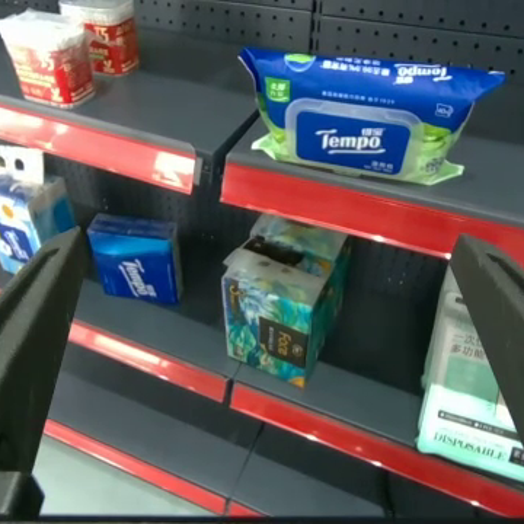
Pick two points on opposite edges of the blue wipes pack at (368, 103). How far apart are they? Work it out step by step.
Actual size ≈ 9.4 cm
Edge pixels: (362, 176), (372, 58)
Size in the image = √((372 - 362)² + (176 - 58)²) = 118 px
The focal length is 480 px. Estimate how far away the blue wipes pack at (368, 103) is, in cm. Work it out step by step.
Distance from the camera = focal length × actual size / size in the image = 480 × 9.4 / 118 = 38.2 cm
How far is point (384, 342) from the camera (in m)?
0.745
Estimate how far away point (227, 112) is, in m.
0.500
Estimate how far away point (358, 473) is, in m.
0.909
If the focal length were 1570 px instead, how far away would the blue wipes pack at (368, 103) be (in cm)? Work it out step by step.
Distance from the camera = focal length × actual size / size in the image = 1570 × 9.4 / 118 = 125.1 cm
